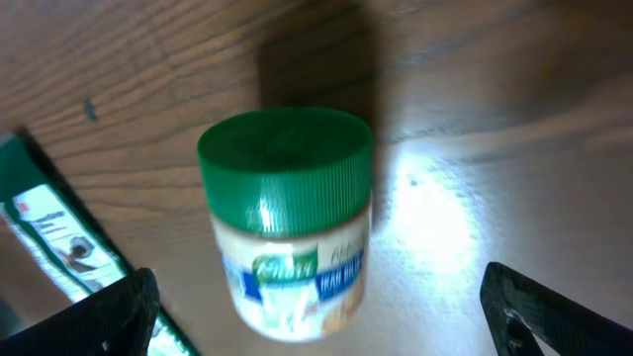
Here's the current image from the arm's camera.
1. Is the green packet leftward or rightward of the gripper?
To center on the green packet, the arm must translate left.
2. Determine the lateral and vertical displacement of the end effector required to align it with the green lid in the gripper frame.
To center the green lid on the tool axis, the gripper moves 10 millimeters left and 33 millimeters up.
